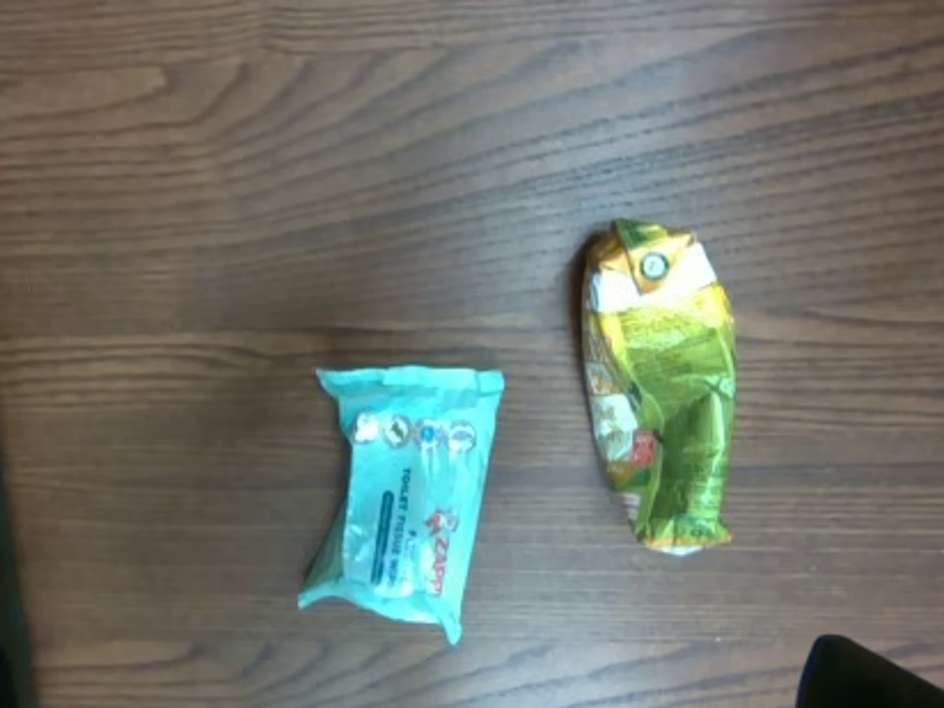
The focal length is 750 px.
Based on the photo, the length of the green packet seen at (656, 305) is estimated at 13.0 centimeters.
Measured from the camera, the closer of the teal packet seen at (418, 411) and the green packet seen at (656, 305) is the green packet.
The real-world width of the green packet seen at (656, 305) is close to 6.3 centimeters.
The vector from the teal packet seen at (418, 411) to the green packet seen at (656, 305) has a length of 11.2 centimeters.
